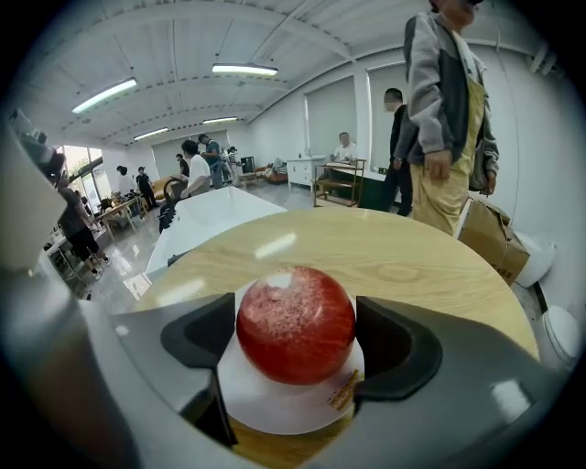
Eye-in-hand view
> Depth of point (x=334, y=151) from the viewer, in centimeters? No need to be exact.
Approximately 288cm.
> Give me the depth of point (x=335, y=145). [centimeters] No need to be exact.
Somewhere near 280cm.
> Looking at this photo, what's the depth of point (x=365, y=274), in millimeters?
Roughly 167mm.
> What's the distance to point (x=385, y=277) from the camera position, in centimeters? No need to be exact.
About 16cm from the camera.
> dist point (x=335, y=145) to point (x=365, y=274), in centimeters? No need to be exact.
~341cm
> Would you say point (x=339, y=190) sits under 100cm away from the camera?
No
